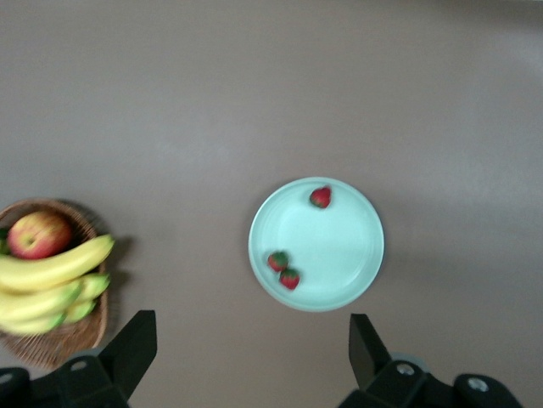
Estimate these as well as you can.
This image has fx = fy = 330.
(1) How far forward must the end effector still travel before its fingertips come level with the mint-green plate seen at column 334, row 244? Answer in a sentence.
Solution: Looking down the gripper's axis, the fingertips are behind the mint-green plate seen at column 334, row 244 by 34.1 cm.
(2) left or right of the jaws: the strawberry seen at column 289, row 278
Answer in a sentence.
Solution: Relative to the end effector, the strawberry seen at column 289, row 278 falls on the right.
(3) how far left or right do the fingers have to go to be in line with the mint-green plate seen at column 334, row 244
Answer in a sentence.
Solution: With respect to the gripper tips, the lateral displacement of the mint-green plate seen at column 334, row 244 is 10.3 cm right.
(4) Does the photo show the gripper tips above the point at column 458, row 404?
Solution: Yes.
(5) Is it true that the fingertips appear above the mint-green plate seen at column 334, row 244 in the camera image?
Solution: No.
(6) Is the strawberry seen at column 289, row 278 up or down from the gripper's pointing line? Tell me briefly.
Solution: The gripper should go down.
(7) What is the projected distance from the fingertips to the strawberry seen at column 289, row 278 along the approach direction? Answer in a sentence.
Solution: Along the tool axis, the strawberry seen at column 289, row 278 sits beyond the tool tip by 32.2 cm.
